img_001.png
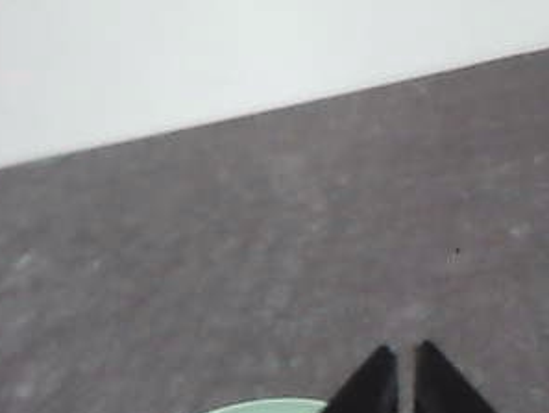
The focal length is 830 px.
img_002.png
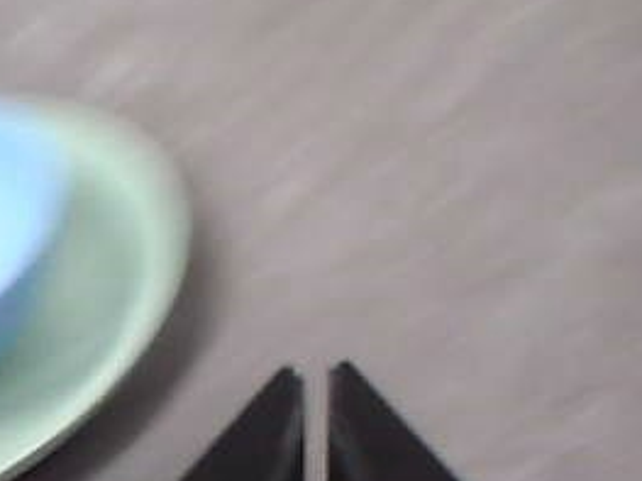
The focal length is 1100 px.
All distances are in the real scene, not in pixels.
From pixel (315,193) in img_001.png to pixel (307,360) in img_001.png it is 189 millimetres.
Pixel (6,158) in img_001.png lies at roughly 918 millimetres from the camera.
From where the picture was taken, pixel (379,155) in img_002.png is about 480 millimetres away.
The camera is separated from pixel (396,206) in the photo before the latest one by 596 millimetres.
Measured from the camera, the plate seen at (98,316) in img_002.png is 411 millimetres away.
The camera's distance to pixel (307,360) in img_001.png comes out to 492 millimetres.
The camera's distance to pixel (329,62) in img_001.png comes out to 782 millimetres.
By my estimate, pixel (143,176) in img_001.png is 789 millimetres from the camera.
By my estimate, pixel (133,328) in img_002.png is 395 millimetres from the camera.
